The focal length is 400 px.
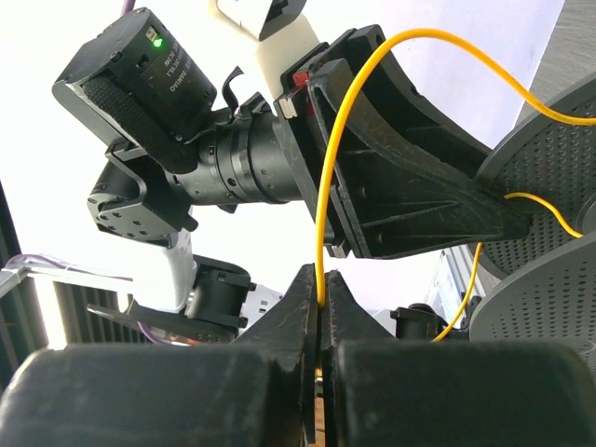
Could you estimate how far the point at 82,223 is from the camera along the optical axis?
88.3cm

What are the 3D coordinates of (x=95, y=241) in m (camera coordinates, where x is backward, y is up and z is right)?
(-0.905, -0.040, -0.437)

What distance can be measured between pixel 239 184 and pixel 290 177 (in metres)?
0.035

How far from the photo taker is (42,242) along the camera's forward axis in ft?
3.043

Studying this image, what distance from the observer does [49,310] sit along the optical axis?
9.298ft

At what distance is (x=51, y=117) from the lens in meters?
0.763

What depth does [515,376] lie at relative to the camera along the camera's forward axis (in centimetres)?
3.2

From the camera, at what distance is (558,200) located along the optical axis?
177 millimetres

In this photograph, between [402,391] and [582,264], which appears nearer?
[402,391]

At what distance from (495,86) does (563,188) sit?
563 mm

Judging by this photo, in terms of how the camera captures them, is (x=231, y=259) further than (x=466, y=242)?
Yes

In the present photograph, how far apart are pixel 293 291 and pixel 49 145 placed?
0.839m

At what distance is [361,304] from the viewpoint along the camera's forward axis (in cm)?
91.2

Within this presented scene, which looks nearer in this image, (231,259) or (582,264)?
(582,264)

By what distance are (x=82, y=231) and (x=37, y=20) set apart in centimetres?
40.8

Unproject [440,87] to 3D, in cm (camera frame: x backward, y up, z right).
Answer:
(-66.3, 23.0, 24.2)

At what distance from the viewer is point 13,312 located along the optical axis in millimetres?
2565

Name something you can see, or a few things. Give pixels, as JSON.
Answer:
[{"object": "cable", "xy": [319, 242]}]
